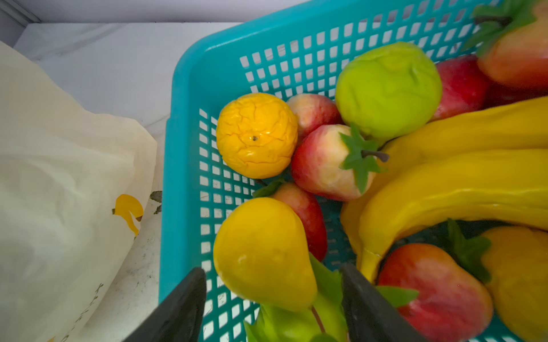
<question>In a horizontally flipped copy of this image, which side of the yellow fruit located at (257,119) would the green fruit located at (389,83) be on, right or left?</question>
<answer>left</answer>
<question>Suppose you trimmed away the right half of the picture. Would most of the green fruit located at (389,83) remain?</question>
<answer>no</answer>
